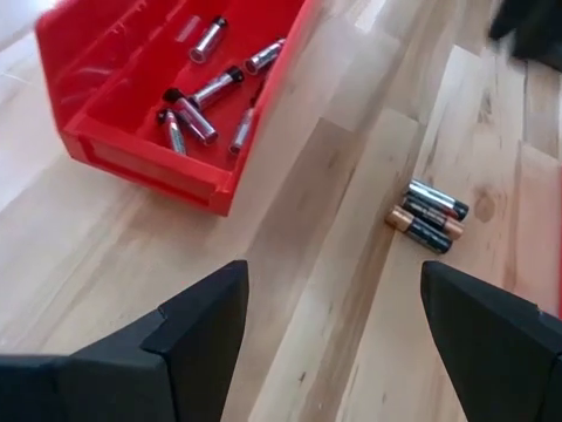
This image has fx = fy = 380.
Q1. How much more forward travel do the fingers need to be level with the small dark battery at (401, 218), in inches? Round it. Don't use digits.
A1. Six inches

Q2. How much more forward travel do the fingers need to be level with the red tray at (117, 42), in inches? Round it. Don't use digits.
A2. Five inches

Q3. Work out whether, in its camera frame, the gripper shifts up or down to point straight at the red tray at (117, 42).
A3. Up

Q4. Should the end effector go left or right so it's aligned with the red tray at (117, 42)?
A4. Left

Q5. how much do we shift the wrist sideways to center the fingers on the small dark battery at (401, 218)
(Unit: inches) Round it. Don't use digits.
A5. Right: two inches

